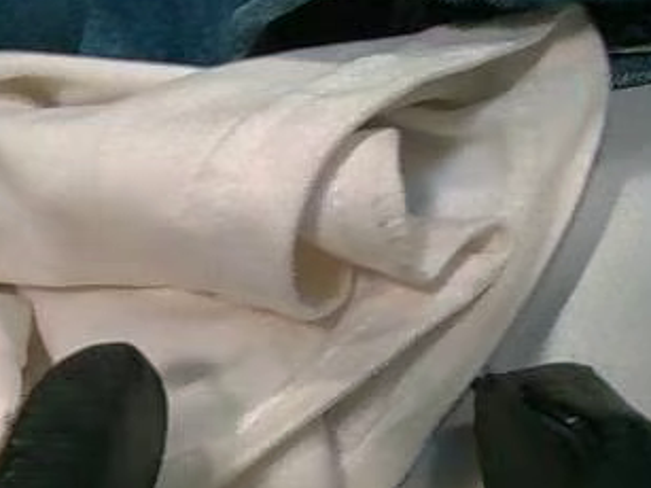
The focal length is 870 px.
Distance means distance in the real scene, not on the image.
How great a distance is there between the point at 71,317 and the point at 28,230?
15mm

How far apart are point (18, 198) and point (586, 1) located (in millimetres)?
92

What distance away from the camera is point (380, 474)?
0.114 meters

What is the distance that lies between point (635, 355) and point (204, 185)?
61 millimetres

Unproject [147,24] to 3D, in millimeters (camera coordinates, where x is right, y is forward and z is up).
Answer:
(-36, 177, 44)

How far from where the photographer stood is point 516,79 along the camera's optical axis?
0.455 ft

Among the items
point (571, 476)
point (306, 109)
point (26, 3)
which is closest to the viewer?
point (571, 476)

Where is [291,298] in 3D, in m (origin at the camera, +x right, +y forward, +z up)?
(-0.004, 0.109, -0.007)

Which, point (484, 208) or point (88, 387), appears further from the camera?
point (484, 208)

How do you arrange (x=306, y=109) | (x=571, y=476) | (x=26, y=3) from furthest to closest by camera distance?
(x=26, y=3) → (x=306, y=109) → (x=571, y=476)

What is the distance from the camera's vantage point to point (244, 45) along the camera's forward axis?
0.154m

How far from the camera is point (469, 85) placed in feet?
0.454

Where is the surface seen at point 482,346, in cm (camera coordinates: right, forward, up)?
(2.1, 11.6, -1.4)

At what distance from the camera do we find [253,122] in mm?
110

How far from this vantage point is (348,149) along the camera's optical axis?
108mm

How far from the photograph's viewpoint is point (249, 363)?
11.8 cm

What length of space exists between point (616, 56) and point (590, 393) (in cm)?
7.5

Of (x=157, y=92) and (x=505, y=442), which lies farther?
(x=157, y=92)

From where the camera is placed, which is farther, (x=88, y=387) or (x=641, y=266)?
(x=641, y=266)

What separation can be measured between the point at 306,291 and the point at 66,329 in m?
0.043

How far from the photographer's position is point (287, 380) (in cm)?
11.6

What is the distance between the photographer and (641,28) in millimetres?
142

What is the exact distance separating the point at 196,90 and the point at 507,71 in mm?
50
